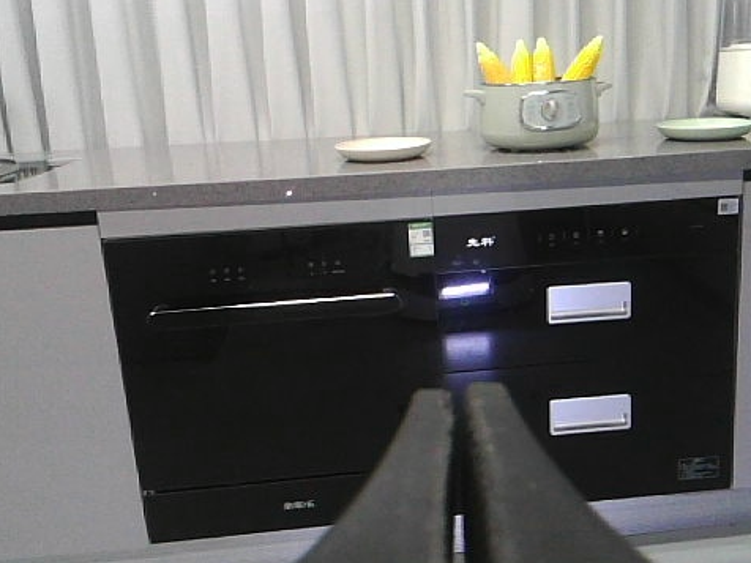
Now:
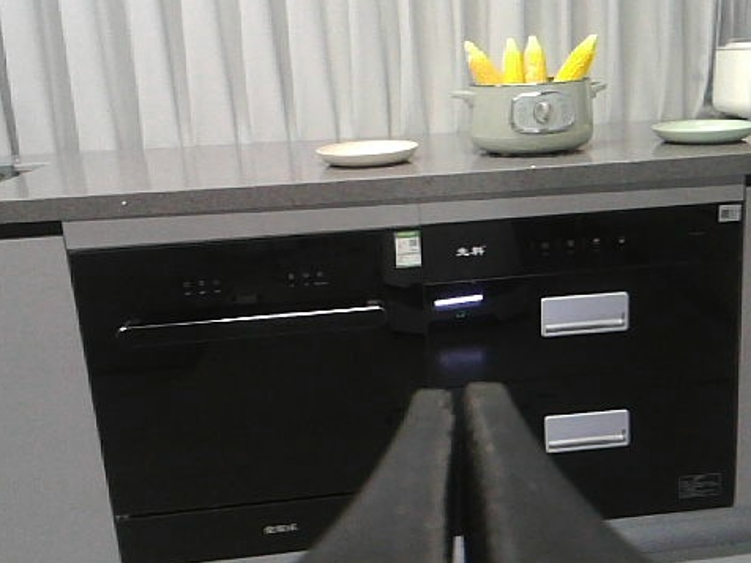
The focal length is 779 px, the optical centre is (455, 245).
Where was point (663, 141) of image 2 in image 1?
[666, 138]
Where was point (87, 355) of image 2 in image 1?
[119, 338]
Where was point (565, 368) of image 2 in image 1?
[570, 354]
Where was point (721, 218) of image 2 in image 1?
[720, 211]
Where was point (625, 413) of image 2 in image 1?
[627, 398]
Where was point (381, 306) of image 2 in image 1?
[394, 293]
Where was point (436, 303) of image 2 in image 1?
[444, 291]
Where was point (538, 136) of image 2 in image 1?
[546, 133]
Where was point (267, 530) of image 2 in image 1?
[286, 506]
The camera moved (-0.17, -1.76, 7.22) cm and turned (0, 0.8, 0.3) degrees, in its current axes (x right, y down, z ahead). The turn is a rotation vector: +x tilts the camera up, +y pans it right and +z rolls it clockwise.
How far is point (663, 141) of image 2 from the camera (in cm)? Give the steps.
Same point in image 1: (666, 138)
Lens distortion: small
Corrected for the turn = (666, 138) rotated by (0, -0.8, -0.3) degrees = (654, 137)
Parallax in x = 654 - 663 = -9 px, too small to triangulate
Estimated depth: about 158.0 cm
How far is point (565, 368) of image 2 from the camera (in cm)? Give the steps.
Same point in image 1: (570, 354)
Lens distortion: small
Corrected for the turn = (570, 354) rotated by (0, -0.8, -0.3) degrees = (559, 353)
Parallax in y = 353 - 368 = -15 px
Pixels from centre = 353 - 245 = 108 px
Depth = (focal length * move down - pixels from centre * move ahead) / parallax = (779 * (-1.76) - 108 * 7.22) / (-15) = (-1371.04 - 779.76) / (-15) = -2150.8 / (-15) = 143.4 cm
